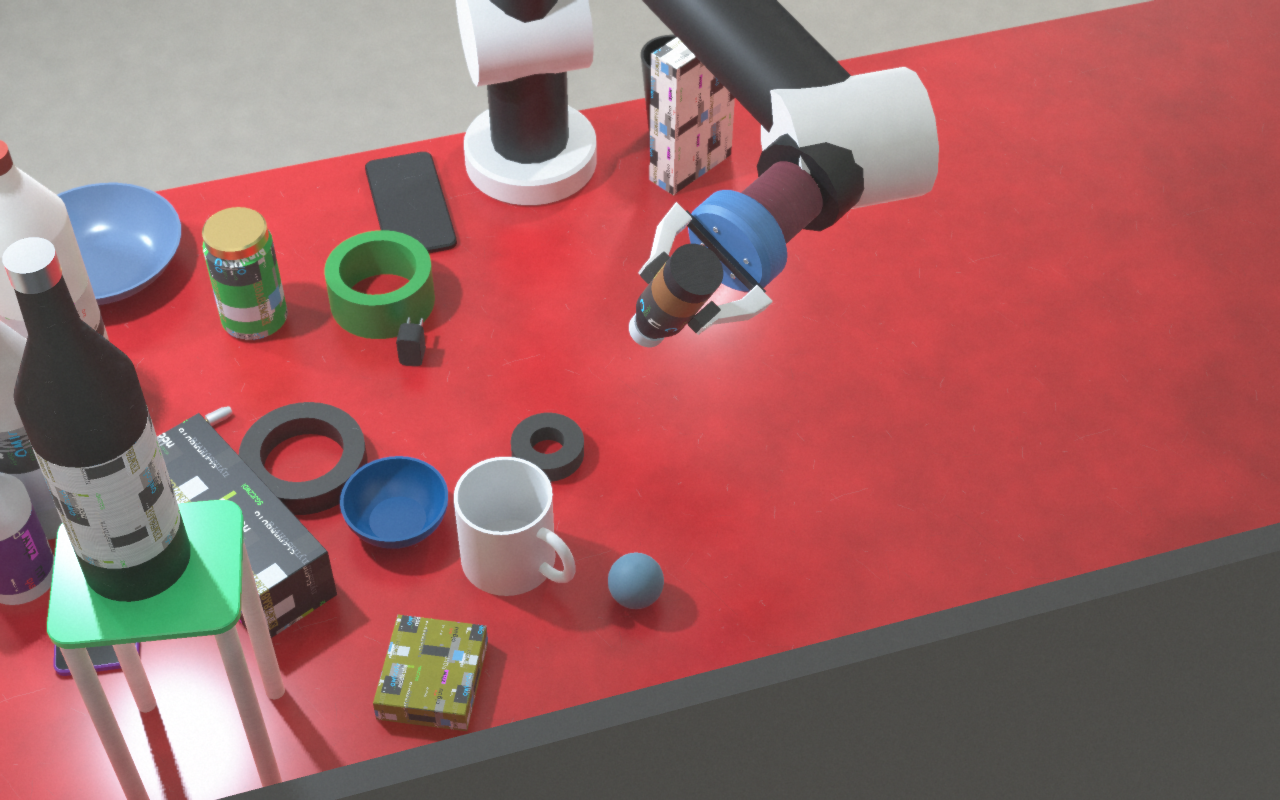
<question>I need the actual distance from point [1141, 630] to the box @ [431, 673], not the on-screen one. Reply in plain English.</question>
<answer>The real-world distance between point [1141, 630] and the box @ [431, 673] is approximately 59 cm.</answer>
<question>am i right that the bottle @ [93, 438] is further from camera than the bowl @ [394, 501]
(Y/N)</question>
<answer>N</answer>
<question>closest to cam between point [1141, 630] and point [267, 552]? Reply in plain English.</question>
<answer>Comparing point [1141, 630] and point [267, 552], the smaller distance from the camera belongs to point [1141, 630].</answer>
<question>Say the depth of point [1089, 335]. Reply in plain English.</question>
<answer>The distance between the camera and point [1089, 335] comes out to 174 cm.</answer>
